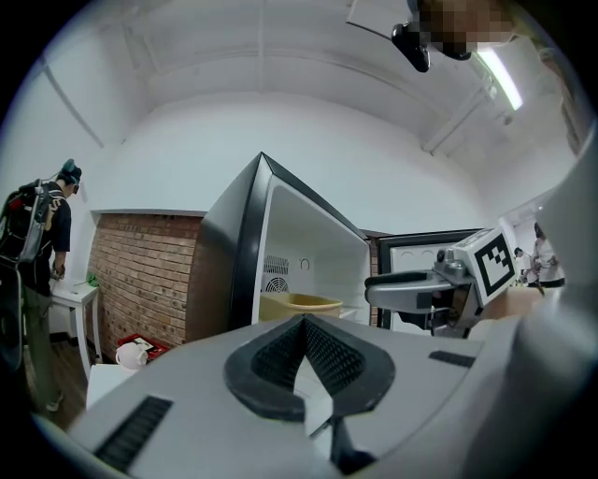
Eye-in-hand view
Q1. Is point (370,141) nearer to the camera than point (180,261), or the other way round?
A1. Closer: point (180,261)

Q2. what is the distance from camera to point (332,191) minus the distance to point (230,327)
A2. Estimated 0.803 metres.

Q3. Identify the one closer to the camera: point (191,180) or point (256,128).
A3. It's point (191,180).

Q4. Estimate the true distance between point (230,327) and point (191,180).
A4. That's roughly 1.077 metres.

